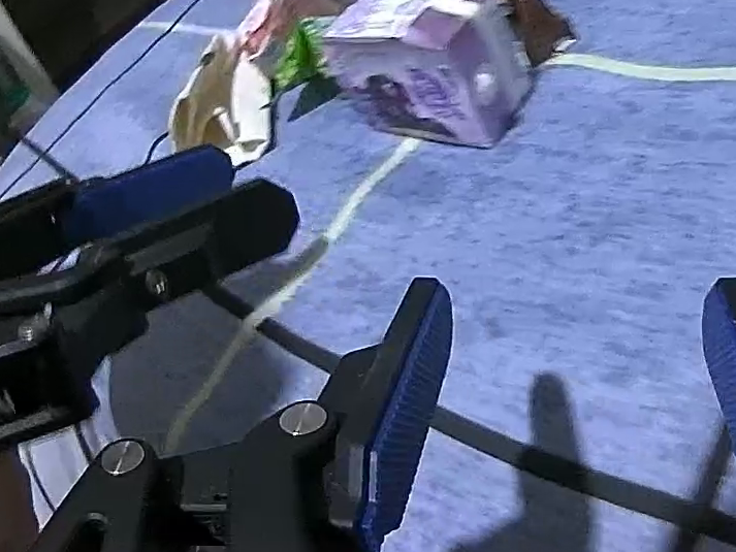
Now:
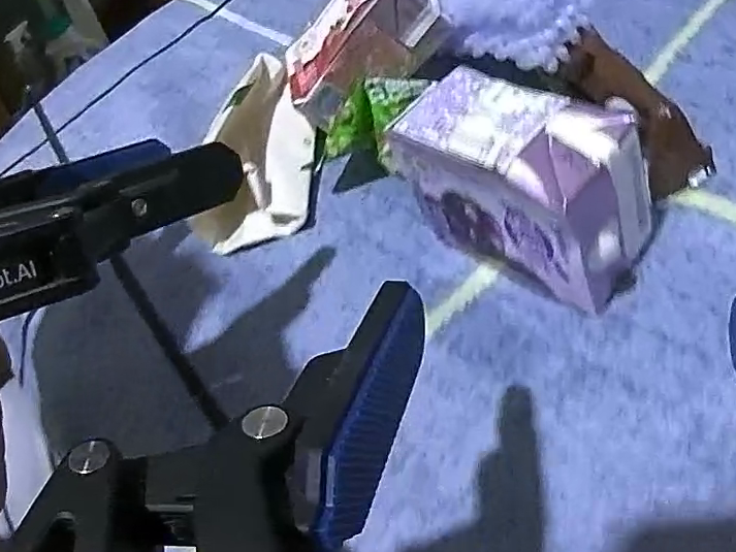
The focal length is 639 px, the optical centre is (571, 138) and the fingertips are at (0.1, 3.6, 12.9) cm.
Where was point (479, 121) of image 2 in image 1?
[382, 13]
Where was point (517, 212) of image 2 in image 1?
[418, 72]
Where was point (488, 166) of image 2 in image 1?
[390, 37]
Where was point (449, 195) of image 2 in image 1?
[370, 80]
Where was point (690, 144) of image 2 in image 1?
[554, 22]
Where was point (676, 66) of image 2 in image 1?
out of view
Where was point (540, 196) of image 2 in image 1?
[428, 46]
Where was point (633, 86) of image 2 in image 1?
out of view
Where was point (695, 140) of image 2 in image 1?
[558, 19]
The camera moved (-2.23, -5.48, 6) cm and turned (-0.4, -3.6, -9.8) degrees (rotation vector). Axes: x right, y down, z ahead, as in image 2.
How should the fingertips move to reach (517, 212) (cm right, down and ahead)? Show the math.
Match in image 1: (418, 72)
Lens distortion: small
Corrected for the turn = (418, 72) rotated by (0.4, 3.6, 9.8) degrees = (473, 47)
Parallax in y = 47 - 212 = -165 px
Pixels from centre = 47 - 138 = -91 px
Depth = (focal length * move down - pixels from centre * move ahead) / parallax = (639 * (-5.48) - (-91) * 6) / (-165) = (-3501.72 - (-546)) / (-165) = -2955.72 / (-165) = 17.9 cm
Right of the camera = (x - centre x) * depth / focal length = (517 - 571) * 17.9 / 639 = -1.5 cm
Down from the camera = (y - centre y) * depth / focal length = (212 - 138) * 17.9 / 639 = 2.1 cm
Offset = (right, down, depth) - fingertips = (-1.5, 2.1, 17.9) - (0.1, 3.6, 12.9) = (-1.6, -1.5, 5.0) cm
Between the fingers? no
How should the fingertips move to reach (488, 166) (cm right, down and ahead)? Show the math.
Match in image 1: (390, 37)
Lens distortion: small
Corrected for the turn = (390, 37) rotated by (0.4, 3.6, 9.8) degrees = (452, 8)
Parallax in y = 8 - 166 = -158 px
Pixels from centre = 8 - 138 = -130 px
Depth = (focal length * move down - pixels from centre * move ahead) / parallax = (639 * (-5.48) - (-130) * 6) / (-158) = (-3501.72 - (-780)) / (-158) = -2721.72 / (-158) = 17.2 cm
Right of the camera = (x - centre x) * depth / focal length = (488 - 571) * 17.2 / 639 = -2.2 cm
Down from the camera = (y - centre y) * depth / focal length = (166 - 138) * 17.2 / 639 = 0.8 cm
Offset = (right, down, depth) - fingertips = (-2.2, 0.8, 17.2) - (0.1, 3.6, 12.9) = (-2.3, -2.8, 4.3) cm
Between the fingers? no
